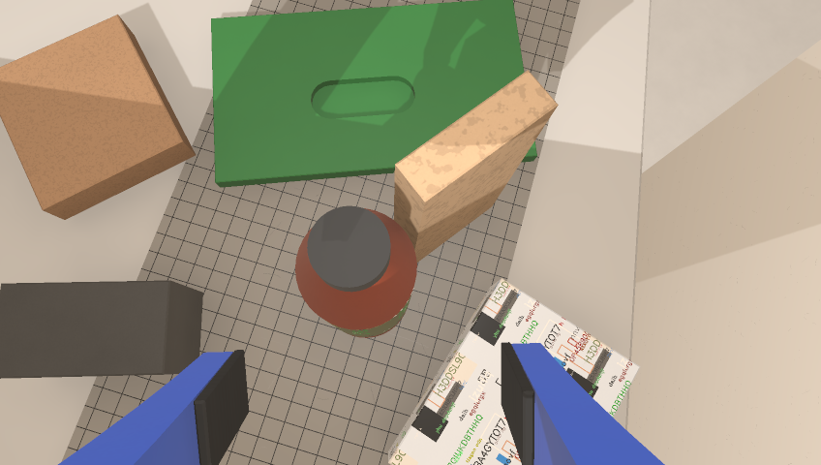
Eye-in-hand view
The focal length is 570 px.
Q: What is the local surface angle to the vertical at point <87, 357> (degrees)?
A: Around 90°
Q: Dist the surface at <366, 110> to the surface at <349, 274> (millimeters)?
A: Around 194 mm
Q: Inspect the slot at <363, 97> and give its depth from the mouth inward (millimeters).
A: Around 6 mm
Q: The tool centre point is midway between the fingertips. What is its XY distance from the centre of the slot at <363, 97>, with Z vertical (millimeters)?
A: Around 171 mm
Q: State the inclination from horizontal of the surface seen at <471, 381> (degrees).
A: Around 0°
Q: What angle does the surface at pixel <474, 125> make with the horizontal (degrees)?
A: Around 0°
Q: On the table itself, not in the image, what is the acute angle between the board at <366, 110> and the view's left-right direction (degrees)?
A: Around 6°
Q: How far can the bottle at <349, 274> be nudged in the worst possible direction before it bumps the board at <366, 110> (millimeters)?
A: Around 50 mm
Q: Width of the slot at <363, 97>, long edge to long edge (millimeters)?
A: Around 27 mm
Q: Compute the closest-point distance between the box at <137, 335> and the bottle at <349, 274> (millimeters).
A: Around 72 mm
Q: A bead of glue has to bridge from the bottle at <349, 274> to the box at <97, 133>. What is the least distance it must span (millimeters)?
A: Around 115 mm
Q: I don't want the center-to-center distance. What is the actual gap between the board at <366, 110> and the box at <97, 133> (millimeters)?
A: Around 14 mm
